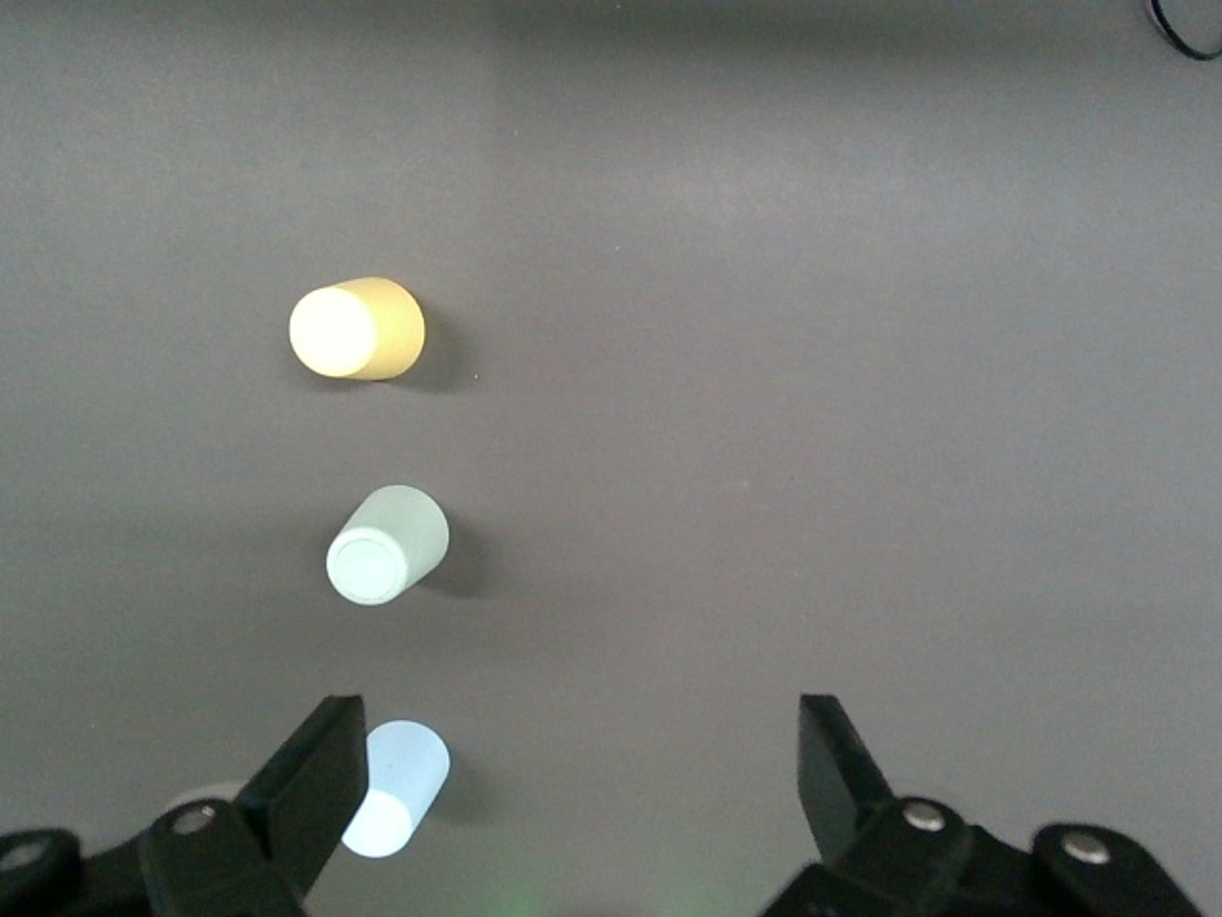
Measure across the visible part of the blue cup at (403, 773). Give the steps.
Real size ~ 10.6 cm
Opposite edges: (382, 857), (416, 722)
Size in pixels = sqrt((416 - 382)**2 + (857 - 722)**2) = 139 px
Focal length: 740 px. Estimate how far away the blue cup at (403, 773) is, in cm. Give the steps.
Distance from the camera = focal length * real size / size in pixels = 740 * 10.6 / 139 = 56.4 cm
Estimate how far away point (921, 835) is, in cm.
10.0
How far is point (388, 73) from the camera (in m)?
0.52
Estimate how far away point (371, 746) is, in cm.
59.7
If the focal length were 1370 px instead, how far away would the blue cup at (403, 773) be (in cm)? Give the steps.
Distance from the camera = focal length * real size / size in pixels = 1370 * 10.6 / 139 = 104.5 cm
